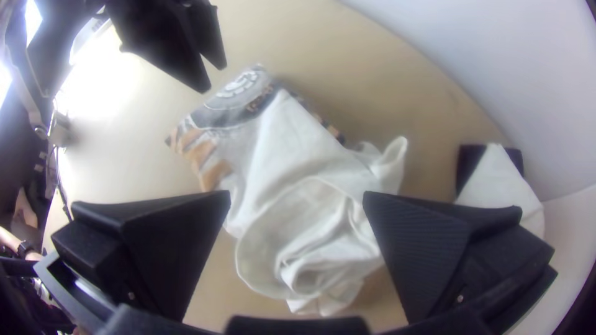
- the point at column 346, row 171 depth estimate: 0.195 metres
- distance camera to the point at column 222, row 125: 0.232 metres
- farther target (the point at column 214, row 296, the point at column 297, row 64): the point at column 297, row 64
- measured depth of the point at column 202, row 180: 0.211 metres
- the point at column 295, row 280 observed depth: 0.169 metres
